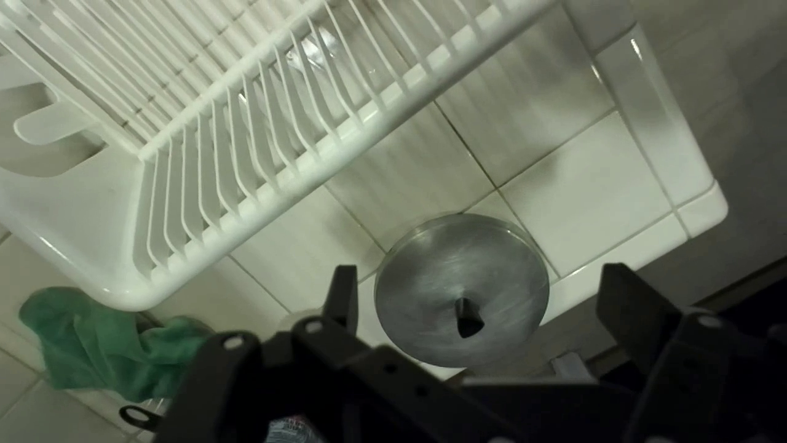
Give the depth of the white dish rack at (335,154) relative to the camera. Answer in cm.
24.8 centimetres.
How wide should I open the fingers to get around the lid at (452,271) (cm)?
Close to 15.0 centimetres.
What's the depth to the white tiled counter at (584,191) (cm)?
About 37.5 centimetres from the camera.
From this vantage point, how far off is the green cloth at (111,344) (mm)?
Its depth is about 404 millimetres.
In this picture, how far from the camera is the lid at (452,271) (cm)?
I'd say 37.8 centimetres.
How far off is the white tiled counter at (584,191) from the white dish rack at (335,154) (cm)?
Roughly 22.9 centimetres.
